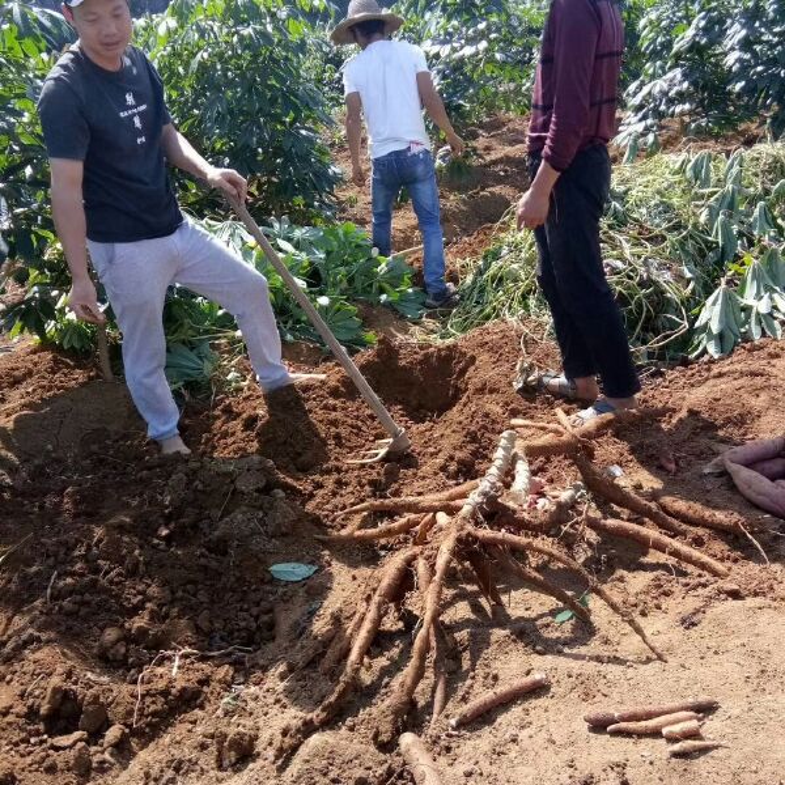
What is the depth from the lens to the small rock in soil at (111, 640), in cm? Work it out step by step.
Opposite edges: (98, 641), (124, 641)
Actual span parallel to the image plane ≈ 7.3 cm
Span in pixels = 124 - 98 = 26 px
Focal length ≈ 900 px
Distance from the camera = focal length * actual span / span in pixels = 900 * 7.3 / 26 = 252.7 cm
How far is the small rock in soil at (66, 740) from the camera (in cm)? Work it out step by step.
Opposite edges: (49, 746), (88, 735)
Actual span parallel to the image plane ≈ 9.9 cm
Span in pixels = sqrt((88 - 49)^2 + (746 - 735)^2) = 41 px
Distance from the camera = focal length * actual span / span in pixels = 900 * 9.9 / 41 = 217.3 cm
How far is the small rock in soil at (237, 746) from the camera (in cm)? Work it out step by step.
Opposite edges: (237, 728), (237, 766)
Actual span parallel to the image plane ≈ 9.0 cm
Span in pixels = 766 - 728 = 38 px
Distance from the camera = focal length * actual span / span in pixels = 900 * 9.0 / 38 = 213.2 cm
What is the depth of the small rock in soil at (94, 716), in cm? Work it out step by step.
Opposite edges: (93, 703), (93, 734)
Actual span parallel to the image plane ≈ 8.0 cm
Span in pixels = 734 - 703 = 31 px
Distance from the camera = focal length * actual span / span in pixels = 900 * 8.0 / 31 = 232.3 cm
